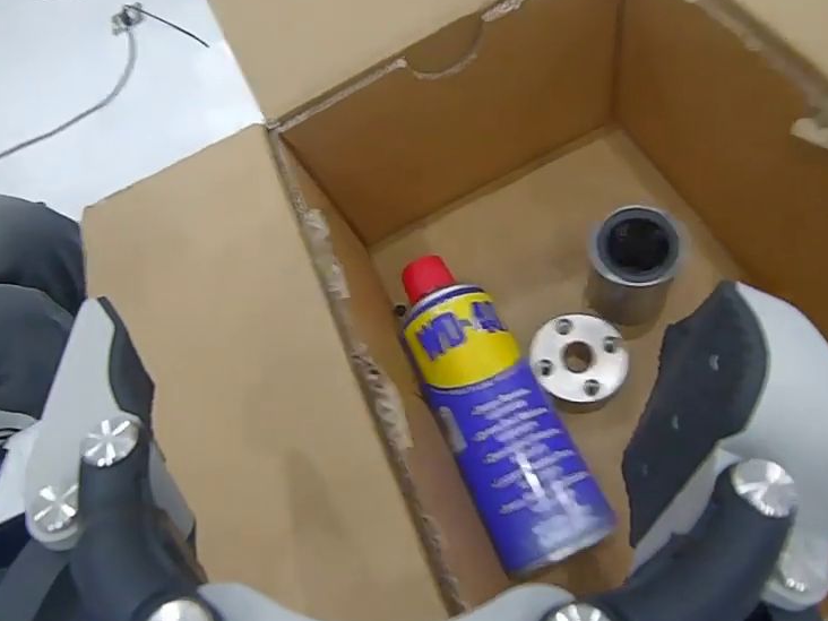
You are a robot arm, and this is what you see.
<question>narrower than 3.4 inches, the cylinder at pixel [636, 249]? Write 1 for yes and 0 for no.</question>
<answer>1</answer>
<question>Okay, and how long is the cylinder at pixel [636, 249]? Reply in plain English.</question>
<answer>Around 3.0 inches, longest side.</answer>
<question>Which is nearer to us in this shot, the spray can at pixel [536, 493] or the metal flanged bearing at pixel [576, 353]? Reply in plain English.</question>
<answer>Should be the spray can.</answer>
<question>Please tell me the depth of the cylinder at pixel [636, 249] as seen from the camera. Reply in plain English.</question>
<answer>The depth is 12.6 inches.</answer>
